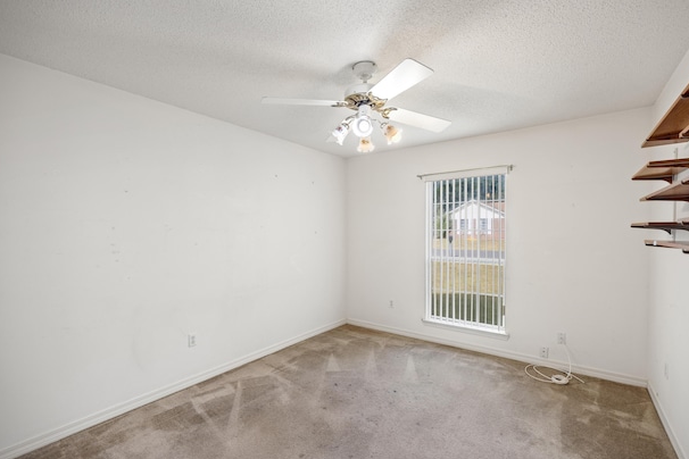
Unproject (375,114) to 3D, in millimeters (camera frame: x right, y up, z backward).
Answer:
(284, 1033, -2898)

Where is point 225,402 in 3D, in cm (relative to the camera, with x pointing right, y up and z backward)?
(-97, -143, -265)

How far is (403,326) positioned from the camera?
14.1 feet

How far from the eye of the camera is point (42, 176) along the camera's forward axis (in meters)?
2.21

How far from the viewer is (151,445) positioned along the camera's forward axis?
7.00 feet

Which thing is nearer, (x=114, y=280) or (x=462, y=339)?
(x=114, y=280)

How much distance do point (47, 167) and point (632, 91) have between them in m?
4.32

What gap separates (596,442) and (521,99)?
257 cm

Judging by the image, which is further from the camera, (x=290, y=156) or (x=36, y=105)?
(x=290, y=156)

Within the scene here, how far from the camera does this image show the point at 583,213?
3.07 m

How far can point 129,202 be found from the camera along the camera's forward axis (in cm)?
262

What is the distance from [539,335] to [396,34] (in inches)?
125

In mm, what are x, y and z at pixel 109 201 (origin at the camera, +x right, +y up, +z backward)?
(-1794, 212, -2512)

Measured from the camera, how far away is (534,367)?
3.23m

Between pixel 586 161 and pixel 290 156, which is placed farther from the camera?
pixel 290 156

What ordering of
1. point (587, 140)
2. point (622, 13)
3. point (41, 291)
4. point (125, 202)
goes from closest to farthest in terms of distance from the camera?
point (622, 13), point (41, 291), point (125, 202), point (587, 140)

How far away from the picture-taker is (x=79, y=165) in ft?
7.77

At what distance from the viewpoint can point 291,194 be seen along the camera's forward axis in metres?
4.04

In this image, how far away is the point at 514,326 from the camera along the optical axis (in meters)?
3.45

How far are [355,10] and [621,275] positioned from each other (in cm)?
318

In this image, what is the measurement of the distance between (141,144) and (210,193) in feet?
2.29

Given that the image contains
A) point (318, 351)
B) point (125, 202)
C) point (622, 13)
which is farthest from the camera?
point (318, 351)

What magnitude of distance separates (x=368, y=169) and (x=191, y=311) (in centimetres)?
291
